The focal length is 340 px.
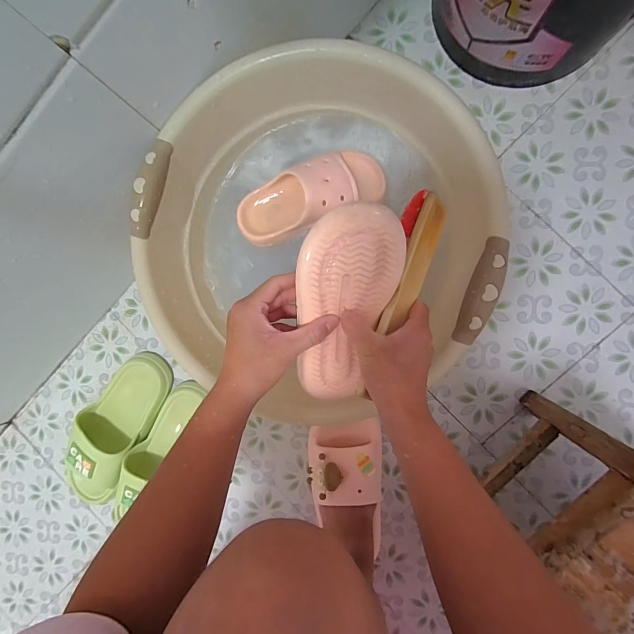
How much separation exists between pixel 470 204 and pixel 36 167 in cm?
44.9

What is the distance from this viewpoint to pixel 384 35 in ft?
1.75

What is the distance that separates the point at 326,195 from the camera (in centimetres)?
40.5

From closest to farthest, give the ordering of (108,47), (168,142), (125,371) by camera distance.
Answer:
1. (108,47)
2. (168,142)
3. (125,371)

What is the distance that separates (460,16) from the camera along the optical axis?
0.45 m

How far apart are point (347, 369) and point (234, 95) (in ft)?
1.15

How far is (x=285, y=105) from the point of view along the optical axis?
44.9 cm

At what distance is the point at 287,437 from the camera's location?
1.917ft

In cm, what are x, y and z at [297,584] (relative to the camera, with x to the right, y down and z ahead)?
(-0.9, 12.7, 16.3)

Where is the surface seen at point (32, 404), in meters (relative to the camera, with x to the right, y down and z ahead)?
(-0.540, 0.165, 0.650)

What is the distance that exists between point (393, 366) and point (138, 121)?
0.38 metres

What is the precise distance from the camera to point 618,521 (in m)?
0.29

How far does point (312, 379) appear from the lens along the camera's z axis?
343 mm

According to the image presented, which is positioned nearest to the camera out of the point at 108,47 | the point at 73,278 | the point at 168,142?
the point at 108,47

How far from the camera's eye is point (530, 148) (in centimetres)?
51.9

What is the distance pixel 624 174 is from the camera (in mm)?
504

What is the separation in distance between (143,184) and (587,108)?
0.63m

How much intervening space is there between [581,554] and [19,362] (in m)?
0.79

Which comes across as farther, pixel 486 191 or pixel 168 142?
pixel 168 142

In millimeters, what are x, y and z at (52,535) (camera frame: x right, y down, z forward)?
(-516, 426, 668)

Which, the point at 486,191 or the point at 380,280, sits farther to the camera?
the point at 486,191

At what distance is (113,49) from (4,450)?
2.466 ft

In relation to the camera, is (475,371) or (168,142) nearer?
(168,142)
